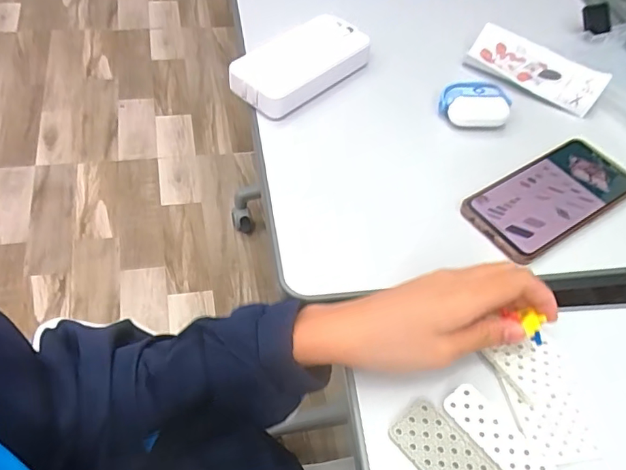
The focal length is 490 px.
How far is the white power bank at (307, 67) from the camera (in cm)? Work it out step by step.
Edges: (242, 99), (359, 29)
Actual span ≈ 13.7 cm
Span in the image = √((359 - 242)² + (99 - 29)²) = 136 px
Distance from the camera = focal length · actual span / span in the image = 490 · 13.7 / 136 = 49.4 cm
